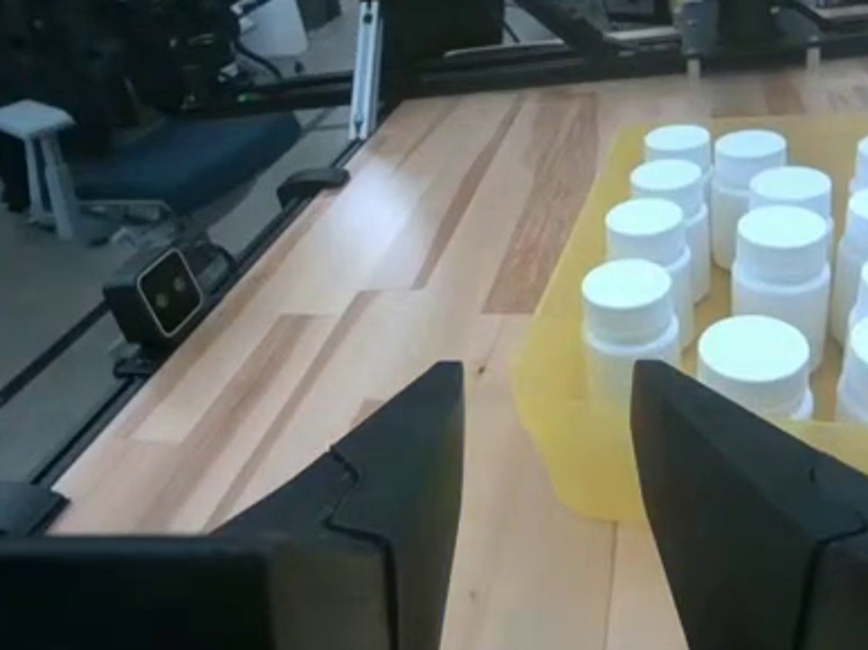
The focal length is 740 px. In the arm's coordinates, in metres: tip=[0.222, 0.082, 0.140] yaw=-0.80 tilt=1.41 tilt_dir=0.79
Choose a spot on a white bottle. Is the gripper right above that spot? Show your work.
White bottle: at (779, 271)
Spot straight below the gripper: below the image
Gap right in the image ~ 0.100 m
Gap up in the image ~ 0.175 m
Image right, in the arm's axes = (cos(yaw), sin(yaw)) = (cos(-0.80), sin(-0.80)) = (0.697, -0.717)
Image up, in the arm's axes = (-sin(yaw), cos(yaw)) = (0.717, 0.697)
Move = gap right * image right + gap up * image up = 0.100 * (0.697, -0.717) + 0.175 * (0.717, 0.697) = (0.195, 0.050) m
New position = tip + move = (0.222, 0.082) + (0.195, 0.050) = (0.417, 0.132) m
Distance to move = sqrt(0.195**2 + 0.050**2) = 0.201 m
Lined up (within 0.02 m)? 0.201 >= 0.02, so no
